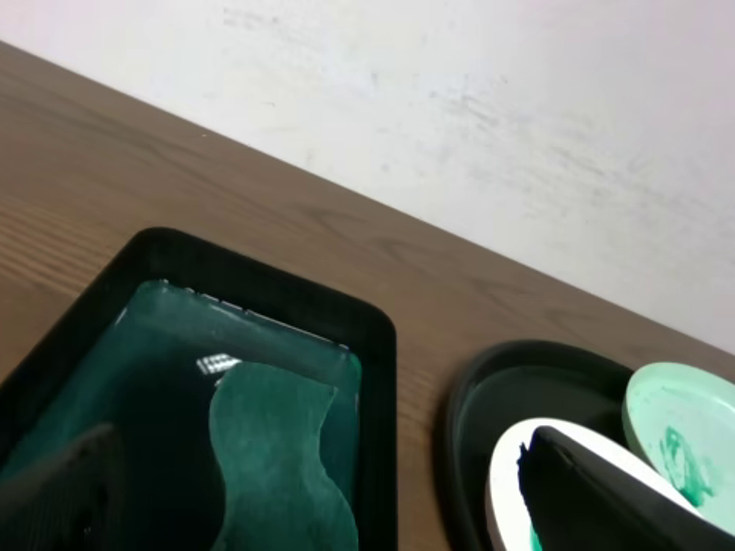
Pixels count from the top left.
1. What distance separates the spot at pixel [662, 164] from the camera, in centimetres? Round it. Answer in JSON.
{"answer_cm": 58}
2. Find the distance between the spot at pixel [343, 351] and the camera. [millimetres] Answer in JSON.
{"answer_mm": 371}
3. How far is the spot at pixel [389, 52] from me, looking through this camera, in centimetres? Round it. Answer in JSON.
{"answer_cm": 54}
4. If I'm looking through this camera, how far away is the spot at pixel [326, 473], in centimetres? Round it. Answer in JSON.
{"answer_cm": 26}
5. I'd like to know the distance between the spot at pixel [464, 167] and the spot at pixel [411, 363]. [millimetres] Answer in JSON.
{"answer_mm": 294}
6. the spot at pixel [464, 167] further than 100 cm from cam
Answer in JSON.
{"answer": false}
